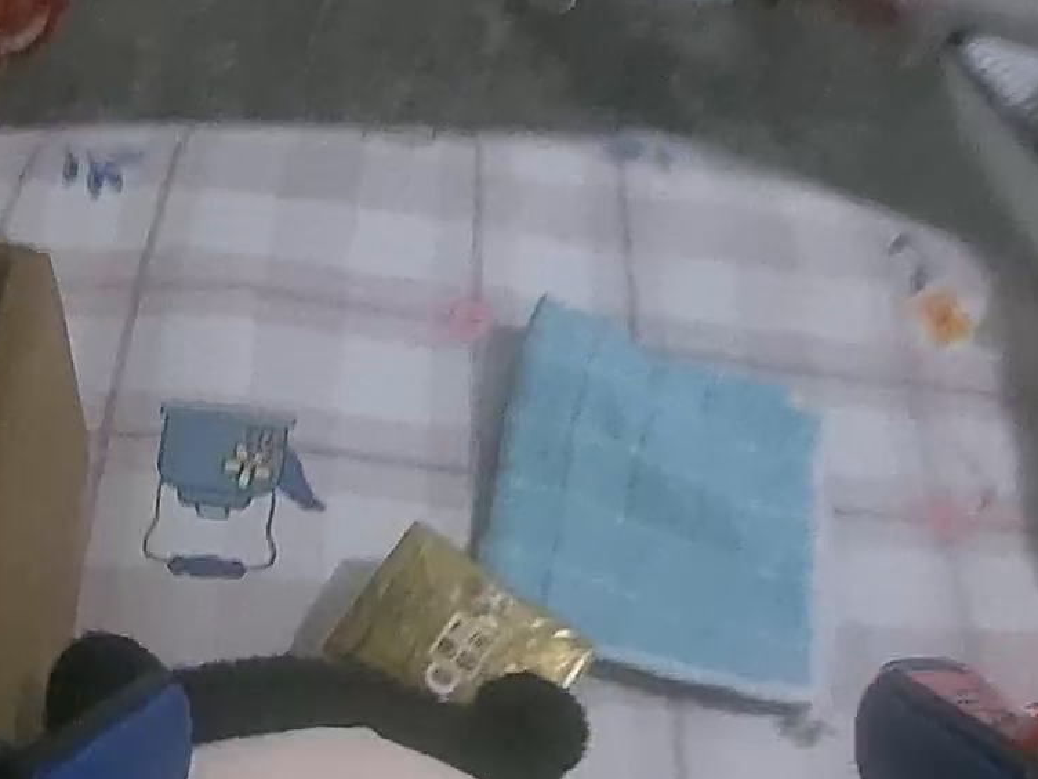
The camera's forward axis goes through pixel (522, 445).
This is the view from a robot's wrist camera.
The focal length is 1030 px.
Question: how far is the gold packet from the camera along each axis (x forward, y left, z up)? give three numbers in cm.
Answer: (33.6, 2.1, -5.7)

